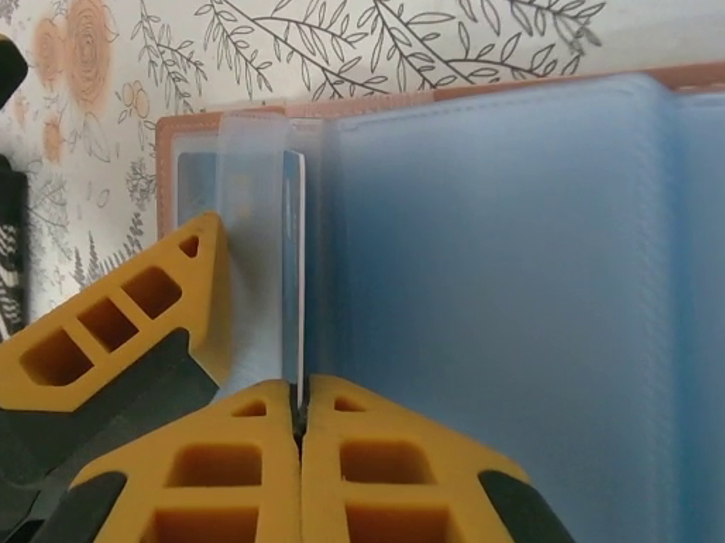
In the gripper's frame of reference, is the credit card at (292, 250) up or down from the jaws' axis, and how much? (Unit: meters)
0.011 m up relative to the gripper axis.
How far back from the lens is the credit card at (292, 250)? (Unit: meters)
0.119 m or so.
